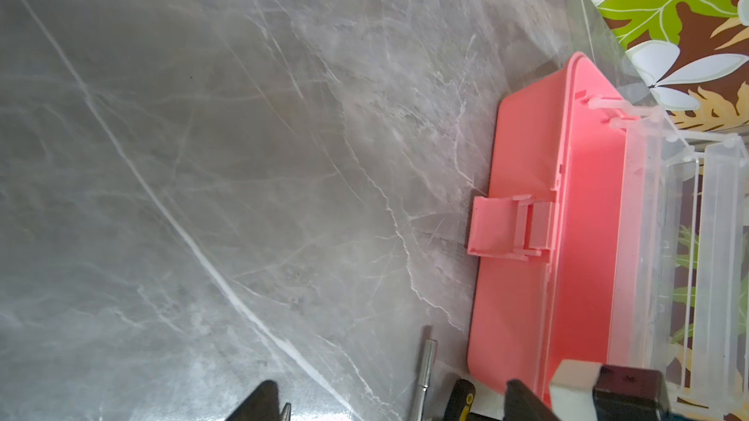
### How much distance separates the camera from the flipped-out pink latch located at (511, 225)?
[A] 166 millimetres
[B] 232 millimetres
B

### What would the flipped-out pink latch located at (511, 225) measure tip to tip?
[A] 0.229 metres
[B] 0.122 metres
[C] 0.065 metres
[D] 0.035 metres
C

